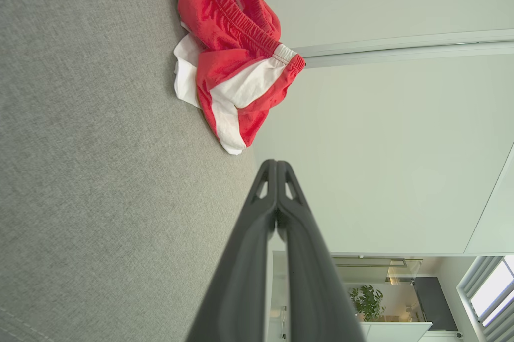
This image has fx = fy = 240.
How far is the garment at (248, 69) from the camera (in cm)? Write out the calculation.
Physical size ~ 13.2 cm
Edge pixels: (176, 69), (301, 69)
Size in pixels = 301 - 176 = 125 px
Distance = focal length * physical size / size in pixels = 240 * 13.2 / 125 = 25.3 cm
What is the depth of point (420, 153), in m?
0.861
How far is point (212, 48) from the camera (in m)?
0.244
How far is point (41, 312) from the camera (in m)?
0.138
